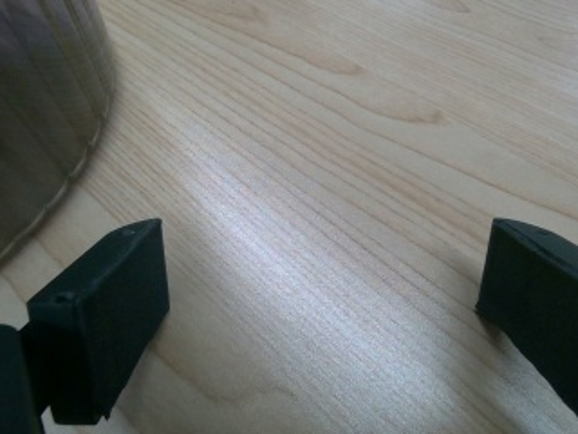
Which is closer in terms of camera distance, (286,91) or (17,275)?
(17,275)

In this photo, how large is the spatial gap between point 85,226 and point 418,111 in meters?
0.109

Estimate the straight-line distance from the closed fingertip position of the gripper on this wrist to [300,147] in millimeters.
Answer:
33

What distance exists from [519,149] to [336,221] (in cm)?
6.4

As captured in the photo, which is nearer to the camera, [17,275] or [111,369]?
[111,369]

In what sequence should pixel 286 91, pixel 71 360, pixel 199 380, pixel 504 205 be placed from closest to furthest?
pixel 71 360, pixel 199 380, pixel 504 205, pixel 286 91

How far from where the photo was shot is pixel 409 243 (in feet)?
0.352

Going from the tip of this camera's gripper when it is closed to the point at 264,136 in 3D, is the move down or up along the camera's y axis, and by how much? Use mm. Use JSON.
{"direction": "up", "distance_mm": 34}

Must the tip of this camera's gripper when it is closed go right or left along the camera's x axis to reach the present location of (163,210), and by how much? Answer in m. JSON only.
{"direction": "left", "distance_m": 0.046}

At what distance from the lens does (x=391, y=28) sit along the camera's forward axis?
0.496ft

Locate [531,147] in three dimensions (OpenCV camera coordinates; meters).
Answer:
(0.077, -0.022, 0.123)

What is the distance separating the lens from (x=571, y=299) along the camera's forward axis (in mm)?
65

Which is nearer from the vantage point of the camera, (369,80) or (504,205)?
(504,205)

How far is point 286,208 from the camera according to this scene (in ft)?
0.371

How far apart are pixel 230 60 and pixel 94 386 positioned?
0.116m

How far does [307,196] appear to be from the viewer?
0.115 m

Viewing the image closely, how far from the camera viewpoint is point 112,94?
134mm

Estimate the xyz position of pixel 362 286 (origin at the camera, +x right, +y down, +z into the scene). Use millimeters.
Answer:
(19, 18, 102)

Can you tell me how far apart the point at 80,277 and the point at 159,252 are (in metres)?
0.021

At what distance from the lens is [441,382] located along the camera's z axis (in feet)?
0.297

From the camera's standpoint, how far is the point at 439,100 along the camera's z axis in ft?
0.436

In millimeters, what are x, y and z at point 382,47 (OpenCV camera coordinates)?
(35, -63, 146)

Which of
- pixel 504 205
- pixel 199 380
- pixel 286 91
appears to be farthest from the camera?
pixel 286 91

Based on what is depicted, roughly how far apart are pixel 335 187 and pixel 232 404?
6.4 cm

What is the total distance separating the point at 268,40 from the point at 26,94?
0.281ft

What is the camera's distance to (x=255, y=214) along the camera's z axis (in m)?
0.112

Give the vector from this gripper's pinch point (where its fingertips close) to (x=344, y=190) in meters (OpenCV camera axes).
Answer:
(0.007, -0.016, 0.003)
